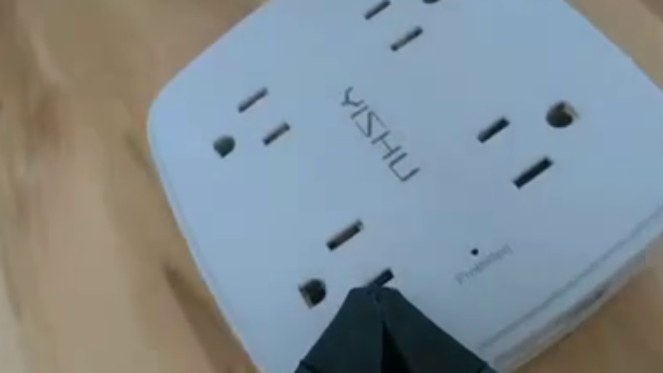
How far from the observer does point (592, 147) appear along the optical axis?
111mm

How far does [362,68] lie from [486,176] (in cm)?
3.9

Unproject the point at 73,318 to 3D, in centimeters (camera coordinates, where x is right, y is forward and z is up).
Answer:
(-7.7, 16.4, -3.9)

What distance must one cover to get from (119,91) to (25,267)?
6.5cm

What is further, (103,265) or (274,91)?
(103,265)

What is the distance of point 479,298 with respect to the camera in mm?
105

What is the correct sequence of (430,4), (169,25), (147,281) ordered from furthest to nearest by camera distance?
(169,25) > (147,281) > (430,4)

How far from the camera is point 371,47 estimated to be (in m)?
0.133

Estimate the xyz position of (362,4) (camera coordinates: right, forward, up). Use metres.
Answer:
(0.008, 0.139, 0.044)

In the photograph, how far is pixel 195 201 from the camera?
13.1cm

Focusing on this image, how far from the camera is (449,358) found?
75 millimetres

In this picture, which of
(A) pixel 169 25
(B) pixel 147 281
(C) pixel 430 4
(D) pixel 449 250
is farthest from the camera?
(A) pixel 169 25

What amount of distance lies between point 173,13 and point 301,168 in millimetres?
104

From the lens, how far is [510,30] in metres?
0.126

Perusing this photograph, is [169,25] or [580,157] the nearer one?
[580,157]

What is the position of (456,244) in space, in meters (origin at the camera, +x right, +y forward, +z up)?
(0.025, 0.110, -0.012)

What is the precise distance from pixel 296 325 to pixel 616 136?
73 millimetres

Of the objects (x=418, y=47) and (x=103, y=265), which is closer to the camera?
(x=418, y=47)

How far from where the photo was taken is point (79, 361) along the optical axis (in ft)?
0.520

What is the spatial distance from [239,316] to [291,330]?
1.2cm

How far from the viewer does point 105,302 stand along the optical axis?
6.44 inches

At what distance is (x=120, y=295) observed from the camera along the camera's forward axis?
0.163 m

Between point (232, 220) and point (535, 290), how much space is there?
6.5 cm
